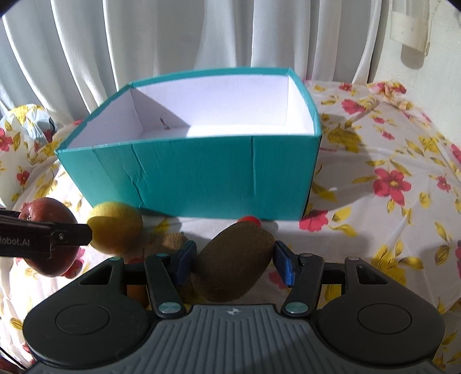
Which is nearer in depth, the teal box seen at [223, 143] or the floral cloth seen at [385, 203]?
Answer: teal box
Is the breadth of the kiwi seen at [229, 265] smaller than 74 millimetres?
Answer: Yes.
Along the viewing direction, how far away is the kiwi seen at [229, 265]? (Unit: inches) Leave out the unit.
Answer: 4.5
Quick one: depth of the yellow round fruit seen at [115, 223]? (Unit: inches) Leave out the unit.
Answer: 7.4
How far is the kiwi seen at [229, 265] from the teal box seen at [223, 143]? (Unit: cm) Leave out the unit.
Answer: 9.1
